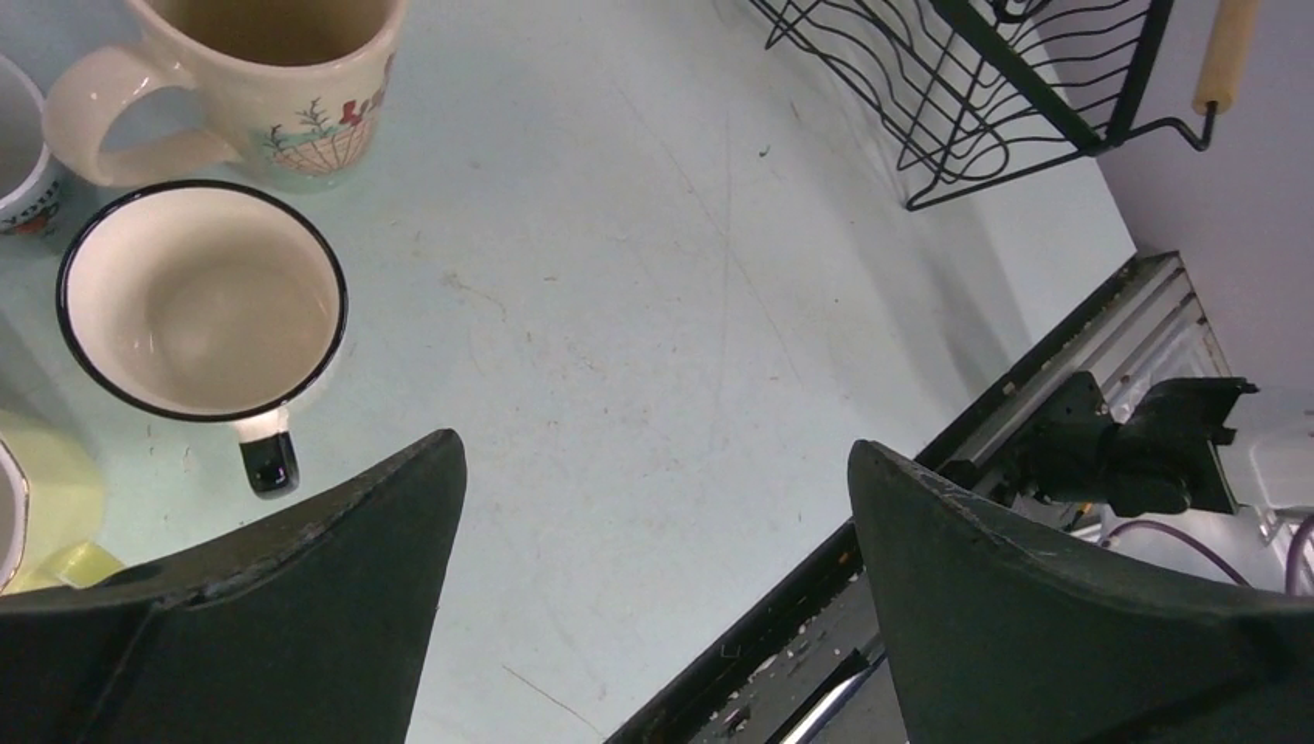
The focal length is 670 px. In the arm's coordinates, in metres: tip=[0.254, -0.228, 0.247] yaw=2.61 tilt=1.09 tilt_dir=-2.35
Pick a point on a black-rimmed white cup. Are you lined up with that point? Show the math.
Black-rimmed white cup: at (202, 303)
Going straight down, the gripper lands at: (474, 467)
Gap right in the image ≈ -0.130 m
Gap up in the image ≈ 0.078 m
Image right, in the arm's axes = (cos(yaw), sin(yaw)) = (cos(2.61), sin(2.61)) = (-0.862, 0.507)
Image up, in the arm's axes = (-sin(yaw), cos(yaw)) = (-0.507, -0.862)
Move = gap right × image right + gap up × image up = -0.130 × (-0.862, 0.507) + 0.078 × (-0.507, -0.862) = (0.073, -0.133) m
Goal = tip + move = (0.254, -0.228) + (0.073, -0.133) = (0.327, -0.361) m
Length of the move = √(0.073² + (-0.133)²) = 0.152 m
Lined up (within 0.02 m)? 0.152 ≥ 0.02, so no
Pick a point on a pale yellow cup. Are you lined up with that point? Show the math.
Pale yellow cup: at (55, 489)
Going straight down, the gripper lands at: (474, 467)
Gap right in the image ≈ -0.150 m
Gap up in the image ≈ -0.008 m
Image right, in the arm's axes = (cos(yaw), sin(yaw)) = (cos(2.61), sin(2.61)) = (-0.862, 0.507)
Image up, in the arm's axes = (-sin(yaw), cos(yaw)) = (-0.507, -0.862)
Move = gap right × image right + gap up × image up = -0.150 × (-0.862, 0.507) + (-0.008) × (-0.507, -0.862) = (0.133, -0.069) m
Goal = tip + move = (0.254, -0.228) + (0.133, -0.069) = (0.387, -0.297) m
Length of the move = √(0.133² + (-0.069)²) = 0.150 m
Lined up (within 0.02 m)? 0.150 ≥ 0.02, so no
